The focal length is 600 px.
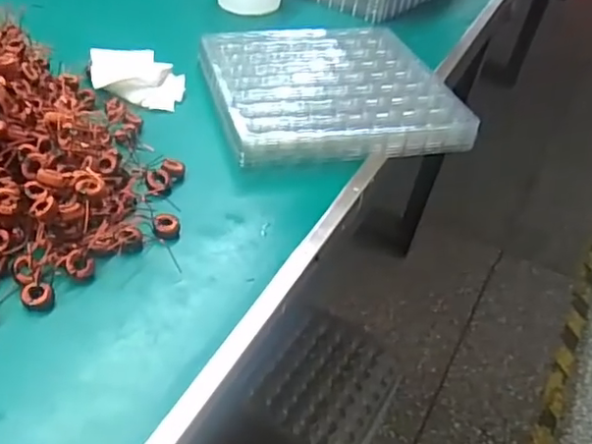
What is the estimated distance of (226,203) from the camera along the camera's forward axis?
63.6cm

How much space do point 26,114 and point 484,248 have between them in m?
1.33

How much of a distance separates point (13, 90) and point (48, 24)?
1.054 ft

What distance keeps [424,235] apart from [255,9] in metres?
0.83

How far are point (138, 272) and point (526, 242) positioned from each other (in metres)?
1.51

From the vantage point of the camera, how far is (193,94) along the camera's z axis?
805 millimetres

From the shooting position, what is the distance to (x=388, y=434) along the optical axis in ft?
4.12

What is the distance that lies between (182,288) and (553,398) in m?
1.14

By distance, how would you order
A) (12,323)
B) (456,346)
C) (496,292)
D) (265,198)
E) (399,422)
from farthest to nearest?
(496,292)
(456,346)
(399,422)
(265,198)
(12,323)

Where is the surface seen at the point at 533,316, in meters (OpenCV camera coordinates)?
(0.588, 0.245, 1.591)

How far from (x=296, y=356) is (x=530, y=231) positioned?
3.393 feet

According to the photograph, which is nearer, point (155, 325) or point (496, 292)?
point (155, 325)

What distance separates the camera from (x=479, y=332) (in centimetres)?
152.7

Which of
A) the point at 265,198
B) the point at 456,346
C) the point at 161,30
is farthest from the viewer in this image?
the point at 456,346

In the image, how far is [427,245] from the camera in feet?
5.35

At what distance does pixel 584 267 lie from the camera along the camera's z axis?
1753mm

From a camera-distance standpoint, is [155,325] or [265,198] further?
[265,198]

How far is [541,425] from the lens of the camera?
4.379 feet

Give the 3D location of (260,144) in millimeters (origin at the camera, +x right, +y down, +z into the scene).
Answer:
(-43, -85, 681)

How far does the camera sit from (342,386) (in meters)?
1.08

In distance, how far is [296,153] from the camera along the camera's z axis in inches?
27.79

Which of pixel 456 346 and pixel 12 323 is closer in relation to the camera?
pixel 12 323

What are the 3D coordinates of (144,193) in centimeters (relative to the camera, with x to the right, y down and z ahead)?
(-15.8, -2.9, 60.9)
